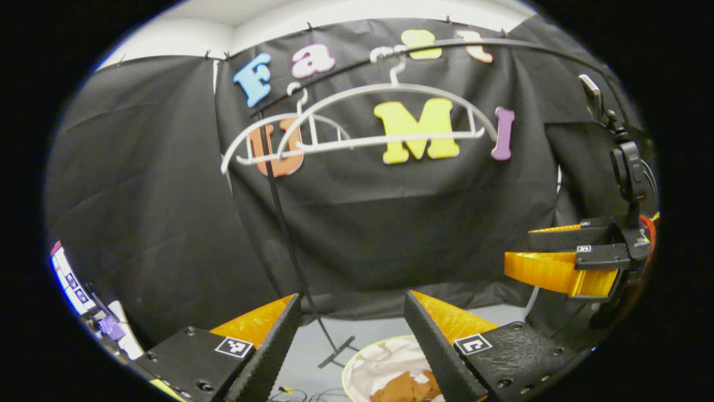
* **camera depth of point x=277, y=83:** 778 mm
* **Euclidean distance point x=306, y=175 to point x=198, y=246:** 641 mm
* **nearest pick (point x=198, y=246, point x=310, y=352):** point x=198, y=246
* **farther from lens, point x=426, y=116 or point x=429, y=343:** point x=426, y=116
